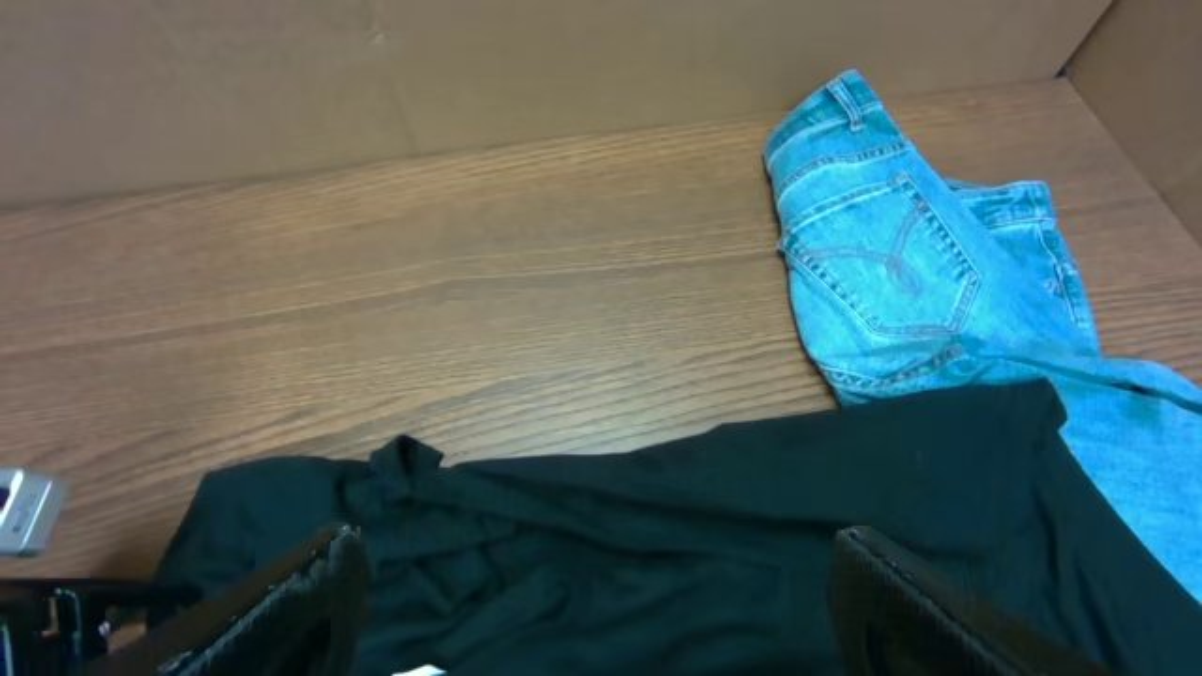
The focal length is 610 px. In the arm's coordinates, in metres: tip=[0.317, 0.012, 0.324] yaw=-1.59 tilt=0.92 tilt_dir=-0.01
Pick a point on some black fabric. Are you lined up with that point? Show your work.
Black fabric: at (631, 562)
Spot straight below the gripper: (604, 634)
Offset right in the picture ≈ 0.018 m
Offset up in the picture ≈ 0.044 m
Picture right, in the arm's axes = (cos(yaw), sin(yaw)) = (cos(-1.59), sin(-1.59)) = (-0.019, -1.000)
Picture up, in the arm's axes = (-sin(yaw), cos(yaw)) = (1.000, -0.019)
Move = offset right × picture right + offset up × picture up = 0.018 × (-0.019, -1.000) + 0.044 × (1.000, -0.019) = (0.044, -0.019) m
Goal = tip + move = (0.317, 0.012) + (0.044, -0.019) = (0.361, -0.007) m
Distance to move = √(0.044² + (-0.019)²) = 0.048 m
Lined up (within 0.02 m)? 0.048 ≥ 0.02, so no
